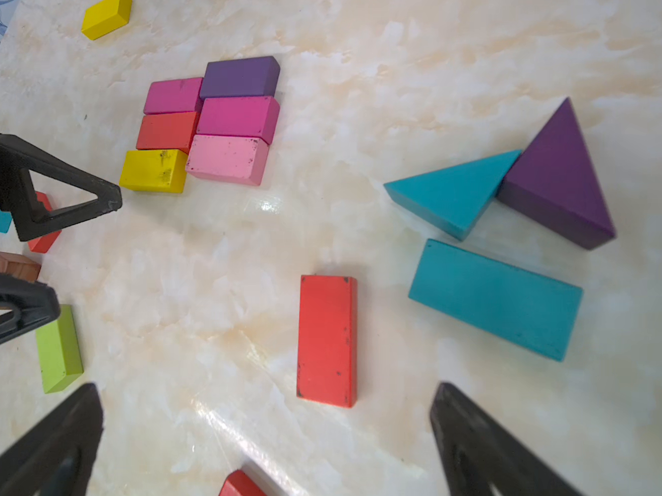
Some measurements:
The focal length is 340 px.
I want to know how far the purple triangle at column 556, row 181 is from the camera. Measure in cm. Approximately 15.7 cm.
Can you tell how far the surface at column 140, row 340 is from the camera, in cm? Approximately 24.1 cm.
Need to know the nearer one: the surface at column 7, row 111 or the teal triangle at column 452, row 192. The teal triangle at column 452, row 192.
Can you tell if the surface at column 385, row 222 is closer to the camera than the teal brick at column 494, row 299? No.
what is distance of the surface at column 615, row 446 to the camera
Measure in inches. Approximately 6.5 in.
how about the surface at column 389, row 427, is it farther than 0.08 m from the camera Yes.
